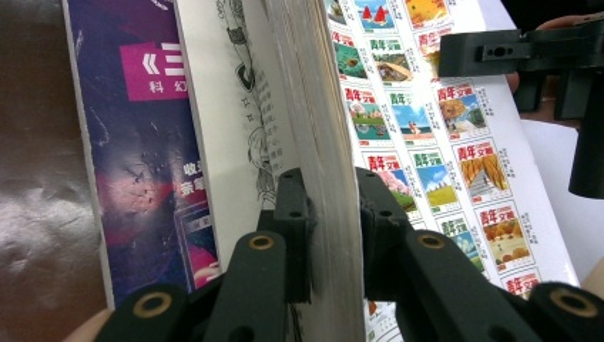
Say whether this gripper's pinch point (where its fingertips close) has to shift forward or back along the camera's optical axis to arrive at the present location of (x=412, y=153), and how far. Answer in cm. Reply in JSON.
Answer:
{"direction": "forward", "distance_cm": 5.8}

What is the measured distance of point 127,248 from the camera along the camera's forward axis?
0.096 metres

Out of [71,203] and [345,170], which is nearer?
[345,170]

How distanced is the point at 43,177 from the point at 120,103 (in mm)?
35

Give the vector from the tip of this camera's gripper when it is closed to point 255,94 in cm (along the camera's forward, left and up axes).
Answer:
(1.3, 2.9, 3.9)

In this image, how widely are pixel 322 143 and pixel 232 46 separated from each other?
0.241 ft

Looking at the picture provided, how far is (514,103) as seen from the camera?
20.9cm

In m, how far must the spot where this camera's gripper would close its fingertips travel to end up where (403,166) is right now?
0.071

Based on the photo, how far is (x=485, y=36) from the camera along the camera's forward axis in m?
0.182

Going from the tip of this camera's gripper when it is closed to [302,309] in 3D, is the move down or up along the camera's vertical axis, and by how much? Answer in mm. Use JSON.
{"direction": "down", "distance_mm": 32}

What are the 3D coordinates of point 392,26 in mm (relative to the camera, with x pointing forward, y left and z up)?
(191, -56, 89)

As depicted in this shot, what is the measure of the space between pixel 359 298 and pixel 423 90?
0.151 metres

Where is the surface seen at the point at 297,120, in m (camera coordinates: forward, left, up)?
(0.093, 0.001, 0.015)

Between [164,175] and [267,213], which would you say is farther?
[164,175]

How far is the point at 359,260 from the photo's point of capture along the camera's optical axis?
0.243ft

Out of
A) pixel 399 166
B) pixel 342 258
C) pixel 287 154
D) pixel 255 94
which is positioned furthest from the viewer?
pixel 399 166

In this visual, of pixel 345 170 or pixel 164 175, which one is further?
pixel 164 175

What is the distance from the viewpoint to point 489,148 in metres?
0.191

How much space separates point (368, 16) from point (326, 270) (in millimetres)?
162

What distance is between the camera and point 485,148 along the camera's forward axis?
0.190 m

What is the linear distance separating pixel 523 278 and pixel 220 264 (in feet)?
0.566

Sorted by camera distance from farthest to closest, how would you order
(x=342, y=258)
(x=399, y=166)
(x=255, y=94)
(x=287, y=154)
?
(x=399, y=166), (x=255, y=94), (x=287, y=154), (x=342, y=258)

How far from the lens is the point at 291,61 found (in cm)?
9.4

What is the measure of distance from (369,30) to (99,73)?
14.3 centimetres

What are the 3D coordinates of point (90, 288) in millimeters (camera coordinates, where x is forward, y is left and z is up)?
(100, 69, -38)

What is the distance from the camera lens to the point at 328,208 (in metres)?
0.081

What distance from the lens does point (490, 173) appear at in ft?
0.615
